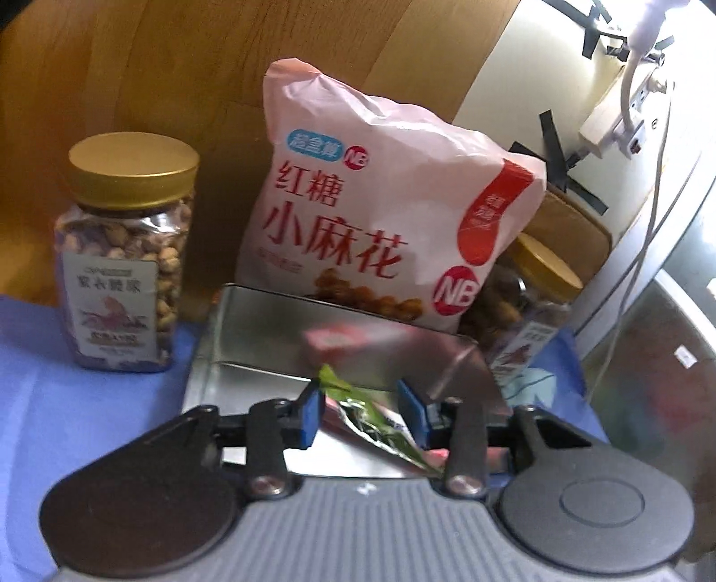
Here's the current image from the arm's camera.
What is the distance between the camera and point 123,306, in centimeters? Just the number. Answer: 16.5
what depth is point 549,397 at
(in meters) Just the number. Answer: 0.367
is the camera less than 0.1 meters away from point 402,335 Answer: no
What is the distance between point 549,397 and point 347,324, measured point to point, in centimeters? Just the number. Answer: 29.6
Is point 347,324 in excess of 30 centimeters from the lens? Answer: no
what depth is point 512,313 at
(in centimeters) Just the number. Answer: 29.3
